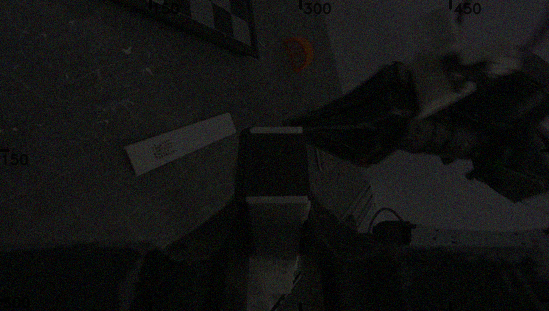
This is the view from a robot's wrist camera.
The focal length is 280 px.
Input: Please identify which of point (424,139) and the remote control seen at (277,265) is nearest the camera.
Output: The remote control seen at (277,265).
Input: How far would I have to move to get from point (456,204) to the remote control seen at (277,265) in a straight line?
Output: 0.773 m.
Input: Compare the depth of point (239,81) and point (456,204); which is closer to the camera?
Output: Point (239,81).
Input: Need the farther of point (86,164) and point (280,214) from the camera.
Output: Point (86,164).
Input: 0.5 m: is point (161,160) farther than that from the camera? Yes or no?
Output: No.
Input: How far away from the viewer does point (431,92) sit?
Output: 0.225 m.
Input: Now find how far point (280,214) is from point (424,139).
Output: 0.225 m.
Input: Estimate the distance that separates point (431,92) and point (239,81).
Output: 0.258 m.
